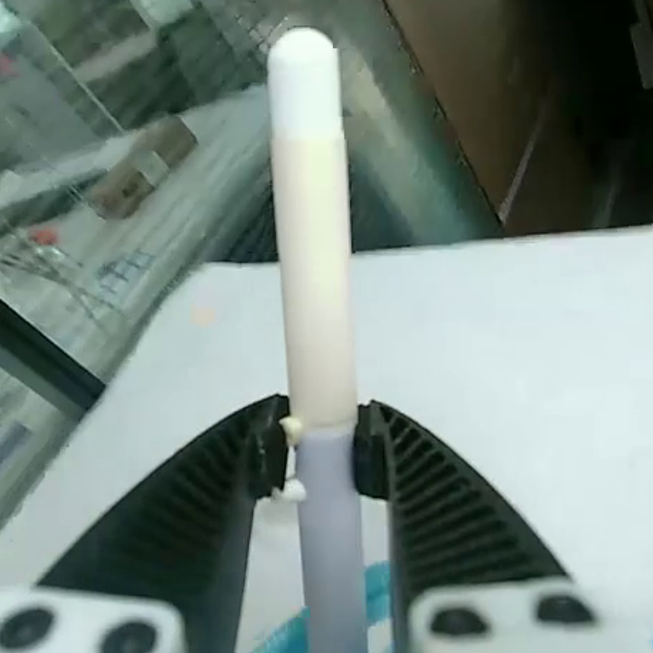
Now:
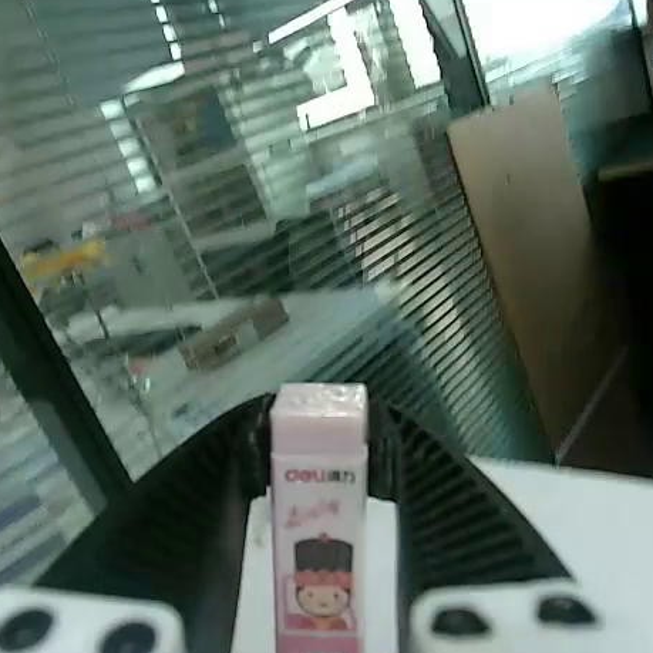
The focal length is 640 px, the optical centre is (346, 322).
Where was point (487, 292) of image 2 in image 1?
[404, 56]
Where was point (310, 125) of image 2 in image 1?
out of view
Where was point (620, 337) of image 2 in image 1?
[551, 74]
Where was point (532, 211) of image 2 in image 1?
out of view
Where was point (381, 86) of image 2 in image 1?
out of view
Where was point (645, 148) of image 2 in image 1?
out of view
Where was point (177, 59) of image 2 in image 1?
out of view
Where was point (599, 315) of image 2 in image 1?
[526, 53]
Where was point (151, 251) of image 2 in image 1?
[4, 97]
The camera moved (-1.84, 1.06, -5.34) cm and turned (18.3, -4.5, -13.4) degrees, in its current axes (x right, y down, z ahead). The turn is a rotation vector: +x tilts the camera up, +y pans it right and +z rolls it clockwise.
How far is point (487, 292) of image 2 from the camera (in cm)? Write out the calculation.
In image 1: (404, 56)
Lens distortion: small
Without the rotation = (404, 56) rotated by (-18.3, 4.5, 13.4) degrees = (483, 295)
Parallax in x = 483 - 487 = -4 px, too small to triangulate
Estimated depth ≈ 119.8 cm
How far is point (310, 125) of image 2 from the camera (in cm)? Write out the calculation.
In image 1: out of view, so can't triangulate
Estimated depth ≈ 93.6 cm
